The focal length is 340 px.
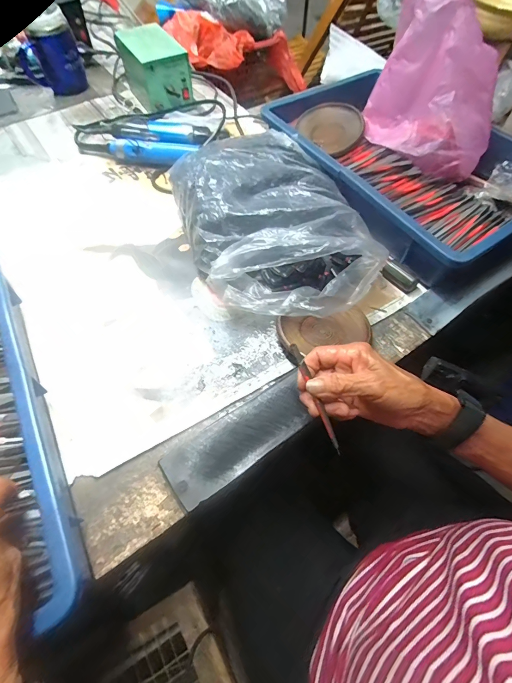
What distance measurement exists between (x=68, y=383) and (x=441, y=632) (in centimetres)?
41.3

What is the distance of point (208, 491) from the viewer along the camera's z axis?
327 millimetres

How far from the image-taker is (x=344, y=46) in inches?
27.10

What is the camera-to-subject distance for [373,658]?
26.2cm

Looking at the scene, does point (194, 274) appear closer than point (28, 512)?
No

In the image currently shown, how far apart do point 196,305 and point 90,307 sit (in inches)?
5.59

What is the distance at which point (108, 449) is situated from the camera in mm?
359

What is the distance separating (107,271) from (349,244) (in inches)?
13.28

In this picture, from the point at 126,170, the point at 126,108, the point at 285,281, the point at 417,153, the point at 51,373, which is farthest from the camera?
the point at 126,108

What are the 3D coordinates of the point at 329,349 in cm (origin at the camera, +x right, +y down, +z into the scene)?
(7.1, 0.7, 32.6)

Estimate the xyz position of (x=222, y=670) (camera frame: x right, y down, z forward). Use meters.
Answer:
(-0.039, 0.390, 0.399)

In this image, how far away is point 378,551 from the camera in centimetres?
39.2

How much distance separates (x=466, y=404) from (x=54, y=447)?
0.41m

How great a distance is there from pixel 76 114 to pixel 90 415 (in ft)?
2.19

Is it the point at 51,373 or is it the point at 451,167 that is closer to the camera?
the point at 51,373

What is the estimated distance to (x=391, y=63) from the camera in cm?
50.1

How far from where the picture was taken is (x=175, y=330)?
17.28 inches

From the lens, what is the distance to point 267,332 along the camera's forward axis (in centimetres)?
43.7

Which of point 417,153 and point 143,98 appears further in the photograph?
point 143,98

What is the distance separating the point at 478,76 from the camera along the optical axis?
0.46 m

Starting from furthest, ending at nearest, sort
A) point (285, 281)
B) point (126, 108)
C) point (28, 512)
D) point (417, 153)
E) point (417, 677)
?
point (126, 108), point (417, 153), point (285, 281), point (28, 512), point (417, 677)

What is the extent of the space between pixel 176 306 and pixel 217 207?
0.14 meters

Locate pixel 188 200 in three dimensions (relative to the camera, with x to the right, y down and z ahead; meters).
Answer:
(-0.097, -0.202, 0.485)
